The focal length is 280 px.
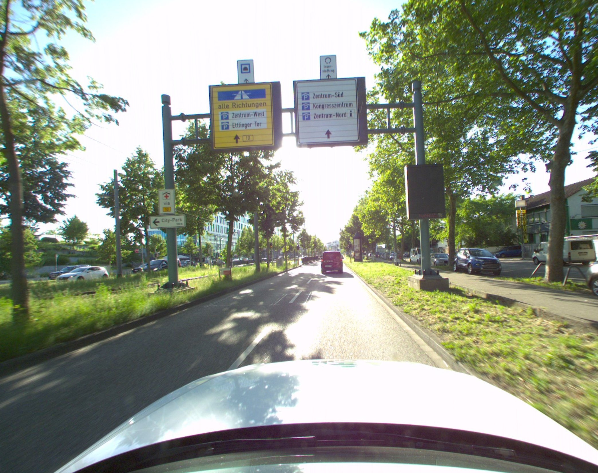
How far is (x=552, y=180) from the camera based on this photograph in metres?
9.55

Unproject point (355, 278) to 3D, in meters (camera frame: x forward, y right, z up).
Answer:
(16.68, 3.55, -2.53)

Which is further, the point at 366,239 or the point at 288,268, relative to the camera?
the point at 366,239

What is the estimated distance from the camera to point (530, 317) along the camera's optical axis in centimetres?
477

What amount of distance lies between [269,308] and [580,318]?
6.84m

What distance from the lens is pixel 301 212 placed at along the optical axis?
36.7 meters

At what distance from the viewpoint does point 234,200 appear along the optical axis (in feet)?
44.0

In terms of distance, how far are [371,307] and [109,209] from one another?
27.9m

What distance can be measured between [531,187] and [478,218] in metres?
30.4

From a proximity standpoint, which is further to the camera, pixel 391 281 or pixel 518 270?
pixel 518 270

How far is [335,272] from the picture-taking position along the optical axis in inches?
894

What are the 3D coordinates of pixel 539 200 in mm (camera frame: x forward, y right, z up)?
(36712, 34739, 5208)

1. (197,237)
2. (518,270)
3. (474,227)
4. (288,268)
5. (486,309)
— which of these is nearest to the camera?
(486,309)

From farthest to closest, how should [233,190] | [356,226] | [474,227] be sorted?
[356,226], [474,227], [233,190]

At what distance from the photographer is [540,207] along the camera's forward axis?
34.5 meters

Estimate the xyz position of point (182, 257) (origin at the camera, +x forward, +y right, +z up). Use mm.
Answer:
(81789, -32111, -6139)

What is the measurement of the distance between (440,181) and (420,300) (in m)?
4.56

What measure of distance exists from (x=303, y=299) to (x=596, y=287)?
28.9 feet

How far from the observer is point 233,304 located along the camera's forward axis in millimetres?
9028

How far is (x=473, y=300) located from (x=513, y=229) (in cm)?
4520

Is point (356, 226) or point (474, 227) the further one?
point (356, 226)

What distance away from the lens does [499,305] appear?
555 cm

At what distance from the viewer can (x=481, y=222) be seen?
38.4m
